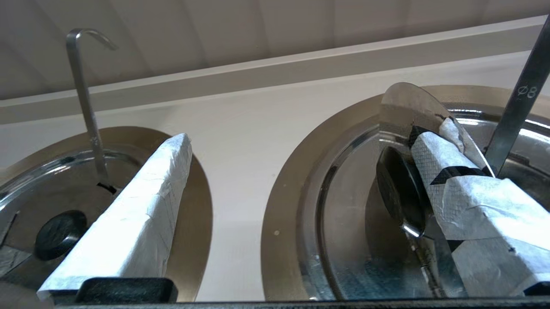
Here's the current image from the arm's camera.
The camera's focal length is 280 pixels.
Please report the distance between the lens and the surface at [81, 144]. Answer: about 12.0 inches
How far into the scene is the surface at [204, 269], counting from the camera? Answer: about 7.9 inches
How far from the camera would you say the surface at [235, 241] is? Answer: about 8.2 inches
